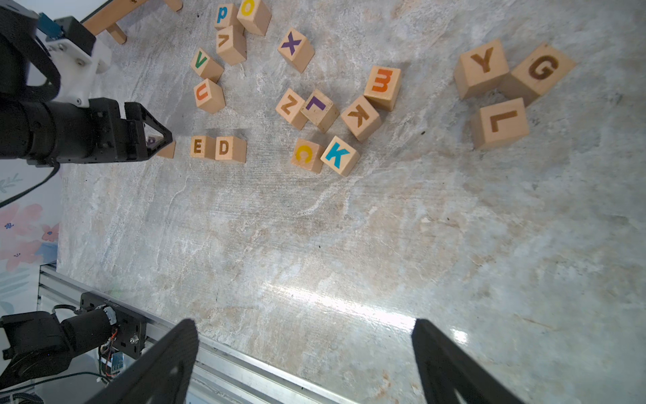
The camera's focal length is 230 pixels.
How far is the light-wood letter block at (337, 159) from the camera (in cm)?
23.8
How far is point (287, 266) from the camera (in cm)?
30.0
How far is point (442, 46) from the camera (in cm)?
23.7
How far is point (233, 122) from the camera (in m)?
0.341
